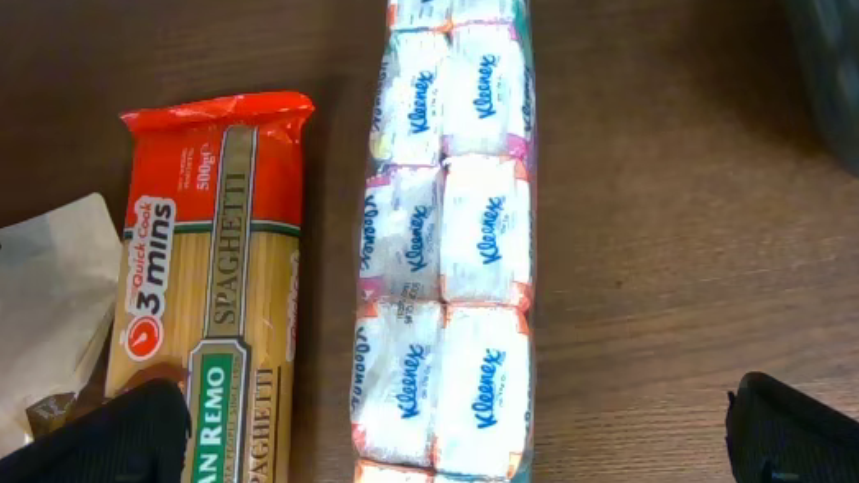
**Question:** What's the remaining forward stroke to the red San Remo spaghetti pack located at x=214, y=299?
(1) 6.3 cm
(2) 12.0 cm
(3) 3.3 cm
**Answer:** (2)

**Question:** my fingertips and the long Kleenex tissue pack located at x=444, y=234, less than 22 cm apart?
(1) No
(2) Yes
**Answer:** (2)

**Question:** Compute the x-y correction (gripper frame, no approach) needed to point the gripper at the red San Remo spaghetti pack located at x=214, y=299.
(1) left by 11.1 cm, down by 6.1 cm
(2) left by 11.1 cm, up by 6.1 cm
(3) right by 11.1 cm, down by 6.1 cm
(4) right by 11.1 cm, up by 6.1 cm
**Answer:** (1)

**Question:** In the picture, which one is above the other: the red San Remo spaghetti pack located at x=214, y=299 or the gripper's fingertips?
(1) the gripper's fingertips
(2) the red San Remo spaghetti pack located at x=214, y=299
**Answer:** (2)

